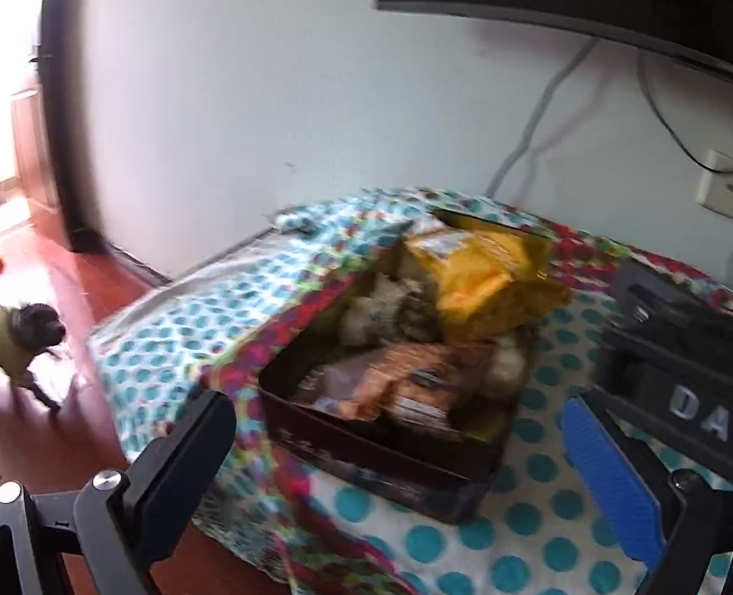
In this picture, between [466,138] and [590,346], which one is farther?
[466,138]

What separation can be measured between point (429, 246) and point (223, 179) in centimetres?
76.4

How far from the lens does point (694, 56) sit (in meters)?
0.28

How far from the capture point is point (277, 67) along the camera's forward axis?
711 mm

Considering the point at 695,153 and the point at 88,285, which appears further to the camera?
the point at 88,285

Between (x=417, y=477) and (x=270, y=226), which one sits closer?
(x=417, y=477)

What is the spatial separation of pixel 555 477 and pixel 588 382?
11.3 centimetres

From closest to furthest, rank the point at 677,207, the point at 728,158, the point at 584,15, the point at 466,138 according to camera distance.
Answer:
the point at 584,15, the point at 728,158, the point at 677,207, the point at 466,138

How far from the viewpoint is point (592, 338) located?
1.212 feet

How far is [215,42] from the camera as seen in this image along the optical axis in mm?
764

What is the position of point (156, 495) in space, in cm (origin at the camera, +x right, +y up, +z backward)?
(-4.5, -4.2, -7.1)

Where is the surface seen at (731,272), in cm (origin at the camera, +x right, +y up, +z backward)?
(55.5, 2.8, -43.7)

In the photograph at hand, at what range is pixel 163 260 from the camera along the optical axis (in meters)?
1.32

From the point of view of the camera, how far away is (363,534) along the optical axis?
223 mm

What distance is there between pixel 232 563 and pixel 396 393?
0.73 meters

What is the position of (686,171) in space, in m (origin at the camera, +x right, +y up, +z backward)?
(0.450, 0.172, -0.423)

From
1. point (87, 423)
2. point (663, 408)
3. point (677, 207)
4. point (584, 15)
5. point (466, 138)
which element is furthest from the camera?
point (87, 423)

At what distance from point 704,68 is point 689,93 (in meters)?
0.10

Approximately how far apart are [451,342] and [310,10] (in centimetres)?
67.0

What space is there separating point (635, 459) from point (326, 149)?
756mm

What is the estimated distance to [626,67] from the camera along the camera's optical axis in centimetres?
40.7

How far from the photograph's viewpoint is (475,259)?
31.8 cm

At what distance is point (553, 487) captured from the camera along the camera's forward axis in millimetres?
236
